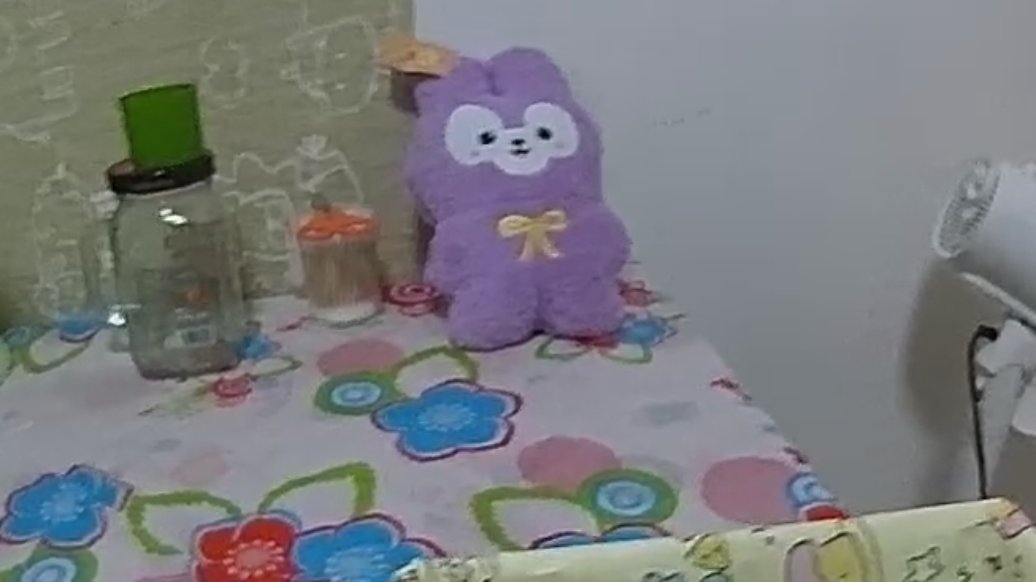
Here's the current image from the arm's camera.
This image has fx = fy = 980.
(1) Jaw opening for the fuzzy purple plush rabbit?
Solution: I'd put it at 11.8 centimeters.
(2) What is the distance between the camera and the fuzzy purple plush rabbit?
Solution: Roughly 62.4 centimeters.
